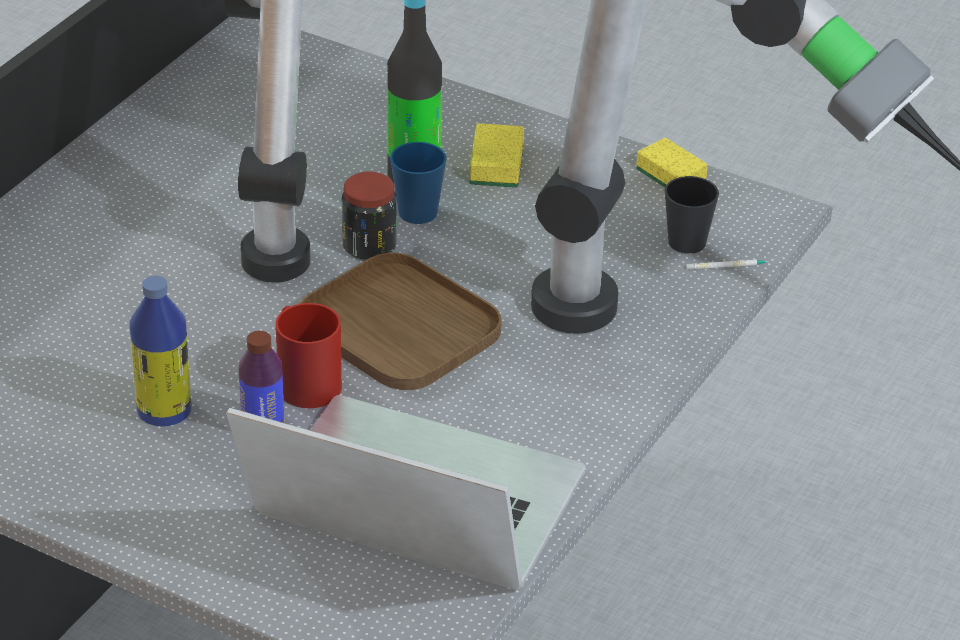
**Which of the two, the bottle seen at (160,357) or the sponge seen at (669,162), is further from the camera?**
Checking the bottle seen at (160,357) against the sponge seen at (669,162), the farther from the camera turns out to be the sponge.

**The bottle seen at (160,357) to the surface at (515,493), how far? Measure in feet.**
The estimated distance from the surface at (515,493) to the bottle seen at (160,357) is 1.5 feet.

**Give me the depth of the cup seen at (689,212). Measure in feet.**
In this image, the depth of the cup seen at (689,212) is roughly 11.0 feet.

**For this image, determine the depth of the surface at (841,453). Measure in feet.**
From the look of it, the surface at (841,453) is 14.6 feet from the camera.

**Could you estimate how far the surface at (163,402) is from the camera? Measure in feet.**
The surface at (163,402) is at a depth of 10.1 feet.

